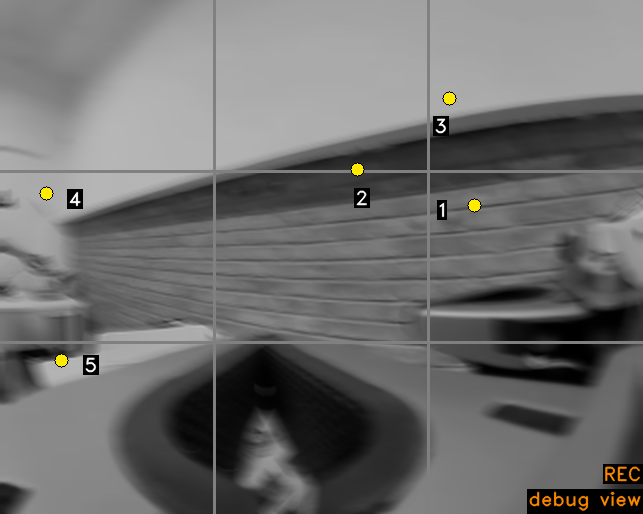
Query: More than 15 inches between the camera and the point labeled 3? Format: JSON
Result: {"estimate": true}
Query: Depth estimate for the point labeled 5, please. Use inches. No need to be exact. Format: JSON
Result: {"estimate_in": 23}
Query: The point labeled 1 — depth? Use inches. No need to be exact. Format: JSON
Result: {"estimate_in": 25}
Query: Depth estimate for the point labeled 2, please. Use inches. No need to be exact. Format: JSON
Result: {"estimate_in": 30}
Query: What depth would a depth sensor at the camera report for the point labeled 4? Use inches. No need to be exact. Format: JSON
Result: {"estimate_in": 63}
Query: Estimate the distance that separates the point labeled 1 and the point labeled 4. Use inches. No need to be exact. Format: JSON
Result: {"estimate_in": 130}
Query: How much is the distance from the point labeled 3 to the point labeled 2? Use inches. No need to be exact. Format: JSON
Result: {"estimate_in": 13}
